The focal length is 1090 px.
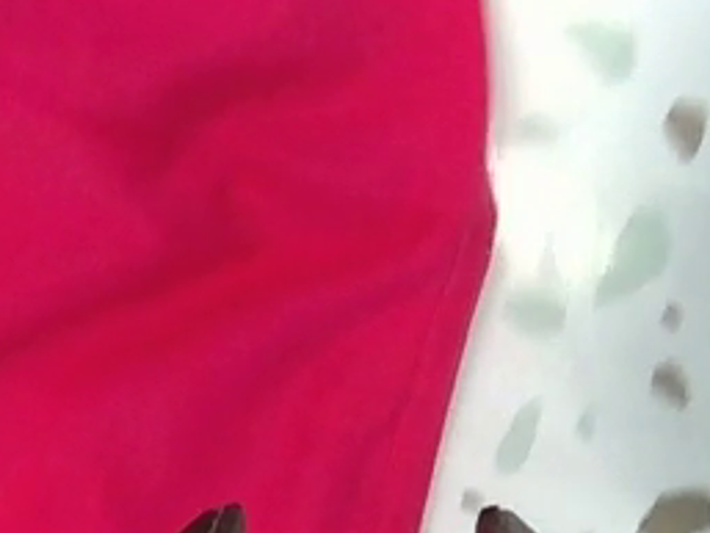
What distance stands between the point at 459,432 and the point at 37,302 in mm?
95

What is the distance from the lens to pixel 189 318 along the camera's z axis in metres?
0.228

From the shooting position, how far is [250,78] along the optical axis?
220 mm

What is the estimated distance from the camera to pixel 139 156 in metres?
0.221

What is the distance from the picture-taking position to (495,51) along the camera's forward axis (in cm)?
22.7

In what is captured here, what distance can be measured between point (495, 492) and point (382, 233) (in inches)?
2.59

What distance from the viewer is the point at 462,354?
0.771 feet

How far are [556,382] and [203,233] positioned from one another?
0.084 m

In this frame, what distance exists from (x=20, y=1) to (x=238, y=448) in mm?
99

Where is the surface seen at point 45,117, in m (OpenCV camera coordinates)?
(-0.060, -0.029, 0.218)

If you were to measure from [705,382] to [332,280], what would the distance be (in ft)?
0.289

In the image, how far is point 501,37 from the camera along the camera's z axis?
226 mm

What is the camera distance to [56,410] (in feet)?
0.751

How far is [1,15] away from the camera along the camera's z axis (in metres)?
0.215

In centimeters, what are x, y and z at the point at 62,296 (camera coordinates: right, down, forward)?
(-6.0, 0.7, 22.5)

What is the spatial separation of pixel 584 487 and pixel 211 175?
0.109 m

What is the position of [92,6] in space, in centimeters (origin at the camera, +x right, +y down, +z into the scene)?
(-5.0, -4.9, 21.6)

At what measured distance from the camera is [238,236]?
0.225 m
